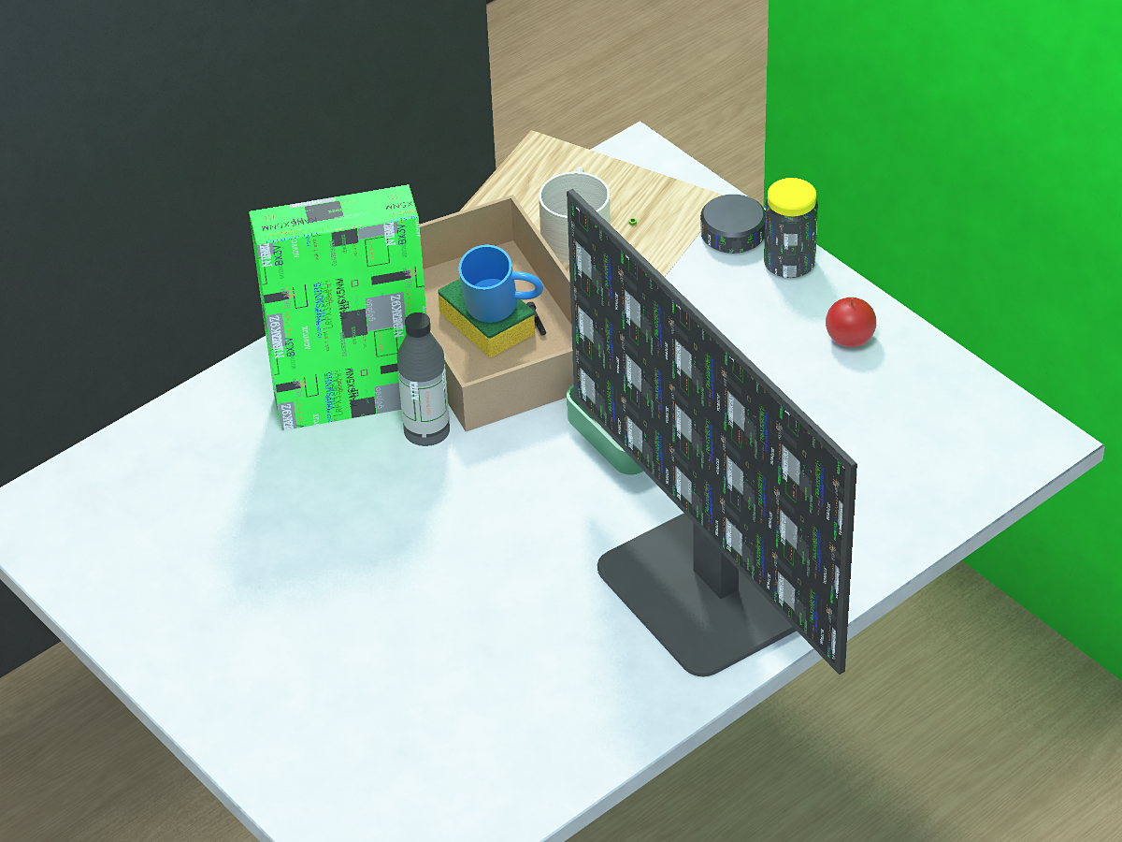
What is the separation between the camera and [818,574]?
3.106 metres

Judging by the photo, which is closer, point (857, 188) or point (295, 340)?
point (295, 340)

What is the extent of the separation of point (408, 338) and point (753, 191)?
1633 millimetres

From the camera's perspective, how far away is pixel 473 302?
363.5cm

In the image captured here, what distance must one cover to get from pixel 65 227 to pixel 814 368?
1.012 meters

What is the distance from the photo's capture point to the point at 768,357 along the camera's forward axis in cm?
367.5

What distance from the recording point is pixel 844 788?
13.442 ft

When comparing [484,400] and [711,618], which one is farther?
[484,400]

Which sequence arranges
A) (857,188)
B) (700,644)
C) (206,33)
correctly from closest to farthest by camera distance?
(700,644) → (206,33) → (857,188)

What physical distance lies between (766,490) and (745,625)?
26.9cm

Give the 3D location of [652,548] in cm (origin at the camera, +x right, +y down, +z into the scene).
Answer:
(10.6, 14.9, 343.7)

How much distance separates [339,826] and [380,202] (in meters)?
0.741

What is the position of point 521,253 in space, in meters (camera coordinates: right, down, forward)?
(-0.052, -0.218, 3.823)

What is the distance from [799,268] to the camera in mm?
3763

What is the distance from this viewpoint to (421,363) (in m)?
3.490

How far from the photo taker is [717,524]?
10.744 feet

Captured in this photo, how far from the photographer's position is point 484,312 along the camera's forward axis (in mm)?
3644

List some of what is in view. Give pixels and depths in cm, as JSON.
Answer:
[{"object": "box", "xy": [338, 301], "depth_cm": 348.3}, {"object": "can", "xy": [732, 224], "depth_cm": 380.2}]
